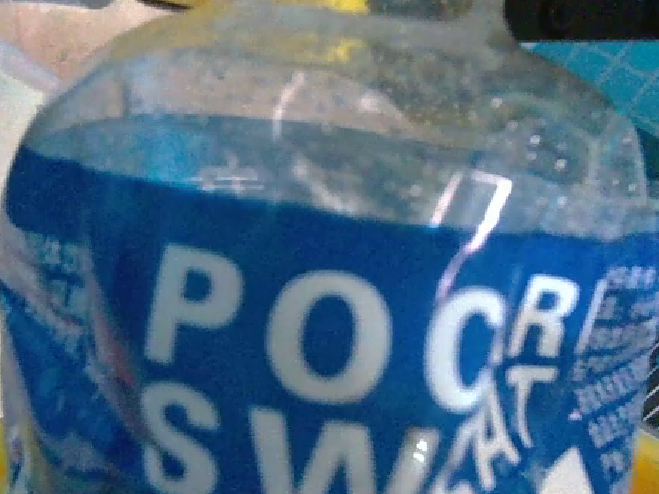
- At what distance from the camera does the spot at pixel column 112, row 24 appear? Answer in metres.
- 0.383 metres
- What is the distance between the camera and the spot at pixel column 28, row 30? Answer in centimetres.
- 34.6 centimetres
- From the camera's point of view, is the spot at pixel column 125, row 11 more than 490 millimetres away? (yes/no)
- No
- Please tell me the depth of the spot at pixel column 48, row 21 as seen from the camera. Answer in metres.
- 0.353 metres
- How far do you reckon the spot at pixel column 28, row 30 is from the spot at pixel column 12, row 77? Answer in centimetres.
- 21.8 centimetres
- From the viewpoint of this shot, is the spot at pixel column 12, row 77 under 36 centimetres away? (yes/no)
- Yes
